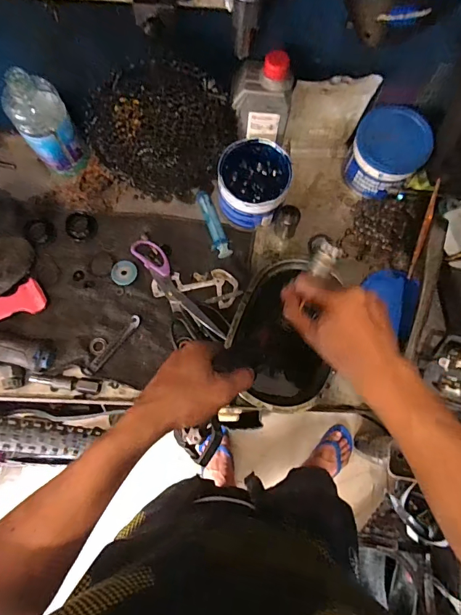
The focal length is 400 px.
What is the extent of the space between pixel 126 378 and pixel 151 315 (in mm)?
95

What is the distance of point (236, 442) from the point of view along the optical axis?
141.1 centimetres

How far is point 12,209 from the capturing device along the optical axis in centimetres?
61.1

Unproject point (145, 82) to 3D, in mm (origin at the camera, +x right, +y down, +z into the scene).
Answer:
(-100, -265, 475)

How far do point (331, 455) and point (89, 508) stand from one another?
3.600ft

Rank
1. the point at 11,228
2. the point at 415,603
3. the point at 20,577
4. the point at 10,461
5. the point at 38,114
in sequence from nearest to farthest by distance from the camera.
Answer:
the point at 20,577 → the point at 38,114 → the point at 11,228 → the point at 10,461 → the point at 415,603

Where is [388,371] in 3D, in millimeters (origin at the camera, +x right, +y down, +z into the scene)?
(155, 63, 394)

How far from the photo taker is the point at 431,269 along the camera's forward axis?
1.735 feet

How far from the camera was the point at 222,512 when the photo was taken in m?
0.453

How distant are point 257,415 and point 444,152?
815 mm

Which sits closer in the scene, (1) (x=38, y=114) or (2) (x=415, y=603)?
(1) (x=38, y=114)

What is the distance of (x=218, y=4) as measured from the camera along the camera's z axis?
41.9 cm

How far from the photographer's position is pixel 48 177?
0.637 metres

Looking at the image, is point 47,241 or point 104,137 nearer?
point 104,137

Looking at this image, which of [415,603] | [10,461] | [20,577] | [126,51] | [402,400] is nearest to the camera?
[20,577]

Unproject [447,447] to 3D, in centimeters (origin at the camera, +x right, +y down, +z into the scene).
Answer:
(19.1, 12.4, 35.6)

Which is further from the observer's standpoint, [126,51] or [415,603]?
[415,603]

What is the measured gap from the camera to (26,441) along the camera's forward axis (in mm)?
767

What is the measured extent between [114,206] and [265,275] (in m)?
0.264

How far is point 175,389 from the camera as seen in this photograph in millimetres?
374

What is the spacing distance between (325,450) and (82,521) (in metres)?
1.104

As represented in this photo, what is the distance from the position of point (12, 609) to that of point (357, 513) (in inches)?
48.01

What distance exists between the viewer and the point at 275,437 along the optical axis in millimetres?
1391
